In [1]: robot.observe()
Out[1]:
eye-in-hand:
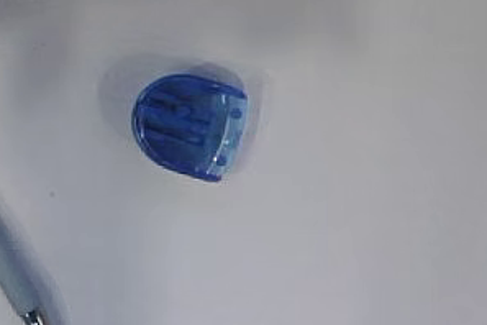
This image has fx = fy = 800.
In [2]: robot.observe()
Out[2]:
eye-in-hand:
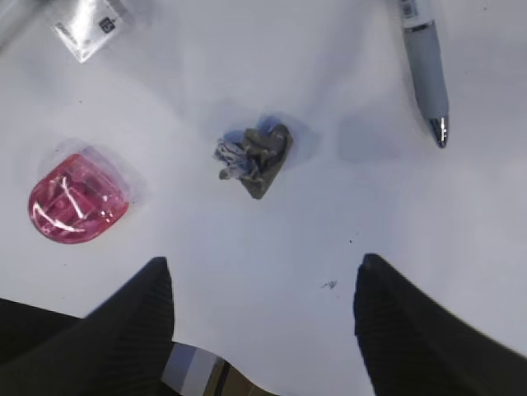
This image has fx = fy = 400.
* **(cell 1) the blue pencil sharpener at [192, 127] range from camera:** 297 millimeters
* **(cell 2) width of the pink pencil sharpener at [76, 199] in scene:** 42 millimeters
